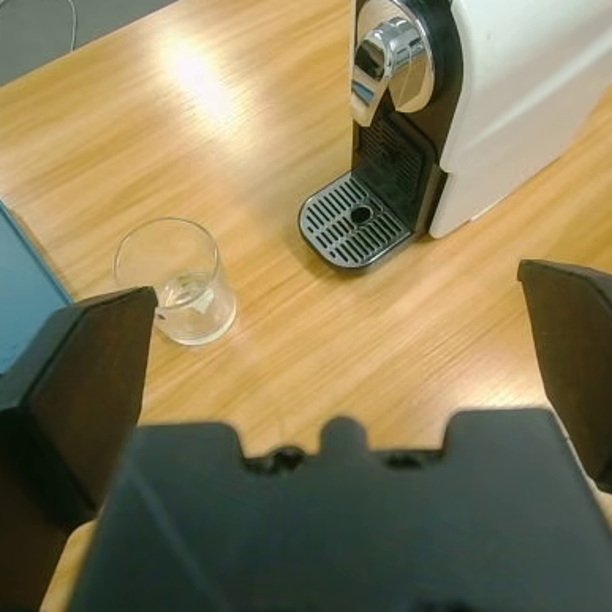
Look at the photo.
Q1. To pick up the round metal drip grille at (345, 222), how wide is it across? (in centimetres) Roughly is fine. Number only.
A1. 8

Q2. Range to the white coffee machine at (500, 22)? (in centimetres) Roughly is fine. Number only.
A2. 24

